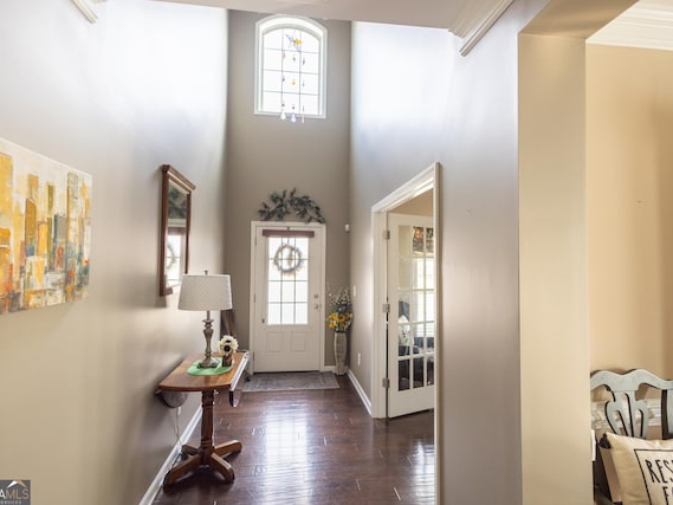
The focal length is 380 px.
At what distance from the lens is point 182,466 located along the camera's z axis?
257 centimetres

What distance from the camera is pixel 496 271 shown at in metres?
1.52

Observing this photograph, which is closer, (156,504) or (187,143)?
(156,504)

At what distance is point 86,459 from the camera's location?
1.63 m

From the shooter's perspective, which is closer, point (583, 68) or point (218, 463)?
point (583, 68)

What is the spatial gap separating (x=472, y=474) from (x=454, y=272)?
93cm

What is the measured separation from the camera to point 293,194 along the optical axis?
5.51 metres

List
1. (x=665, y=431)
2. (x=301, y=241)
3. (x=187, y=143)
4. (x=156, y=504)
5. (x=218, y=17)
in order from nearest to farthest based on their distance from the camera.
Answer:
(x=665, y=431) → (x=156, y=504) → (x=187, y=143) → (x=218, y=17) → (x=301, y=241)

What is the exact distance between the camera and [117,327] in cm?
193

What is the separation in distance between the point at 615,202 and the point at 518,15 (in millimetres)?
981

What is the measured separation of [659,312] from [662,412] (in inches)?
17.6

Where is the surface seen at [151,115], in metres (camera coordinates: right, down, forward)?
(-1.19, -0.88, 2.42)

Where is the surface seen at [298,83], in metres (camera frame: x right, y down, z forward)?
(-0.58, -2.57, 5.73)

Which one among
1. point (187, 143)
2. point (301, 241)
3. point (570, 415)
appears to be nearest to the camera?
point (570, 415)

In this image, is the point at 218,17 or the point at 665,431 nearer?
the point at 665,431

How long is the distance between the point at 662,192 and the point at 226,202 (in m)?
4.75

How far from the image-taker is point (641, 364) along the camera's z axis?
1.78 m

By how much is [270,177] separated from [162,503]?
413 cm

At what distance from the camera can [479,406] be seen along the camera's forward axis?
165 cm

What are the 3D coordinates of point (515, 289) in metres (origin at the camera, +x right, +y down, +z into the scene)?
(0.66, 0.13, 1.39)

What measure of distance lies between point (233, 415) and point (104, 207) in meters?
2.66

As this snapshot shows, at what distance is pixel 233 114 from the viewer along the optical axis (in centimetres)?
547

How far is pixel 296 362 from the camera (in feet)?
17.6
